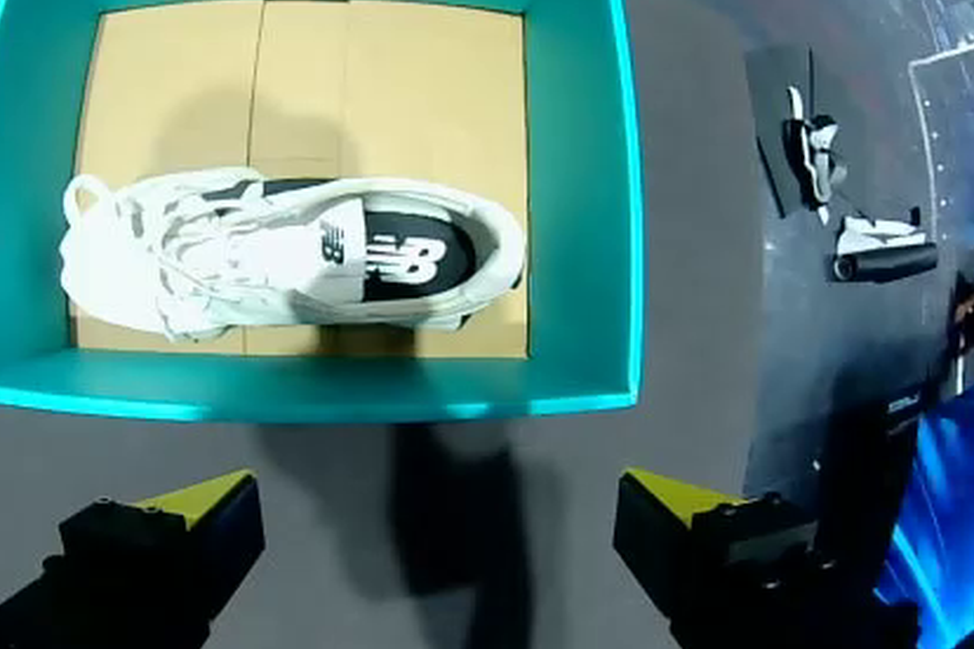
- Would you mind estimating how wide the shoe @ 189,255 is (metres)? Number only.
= 0.073
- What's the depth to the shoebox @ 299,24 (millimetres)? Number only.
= 329
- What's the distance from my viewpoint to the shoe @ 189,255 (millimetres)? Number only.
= 246
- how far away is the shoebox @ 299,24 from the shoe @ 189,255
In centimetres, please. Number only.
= 20.6
